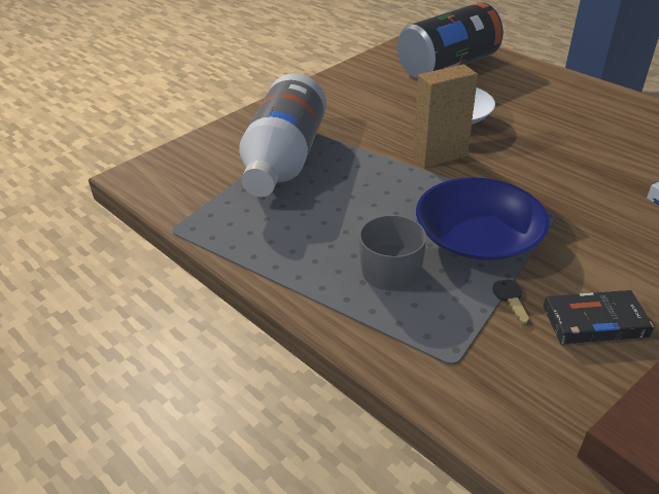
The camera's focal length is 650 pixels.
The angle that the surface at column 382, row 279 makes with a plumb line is 5°.
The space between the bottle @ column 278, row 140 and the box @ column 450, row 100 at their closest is 96 millimeters.
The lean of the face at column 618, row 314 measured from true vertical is 90°.
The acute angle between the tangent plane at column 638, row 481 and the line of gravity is 0°.
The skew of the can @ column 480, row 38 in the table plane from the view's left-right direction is 36°.
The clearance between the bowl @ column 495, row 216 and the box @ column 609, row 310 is 40 millimeters.
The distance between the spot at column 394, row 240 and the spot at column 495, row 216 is 101 millimeters.
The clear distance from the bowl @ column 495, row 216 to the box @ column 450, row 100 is 60 millimeters.
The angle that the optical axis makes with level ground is 40°.
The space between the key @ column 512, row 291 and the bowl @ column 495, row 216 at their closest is 16 millimeters.
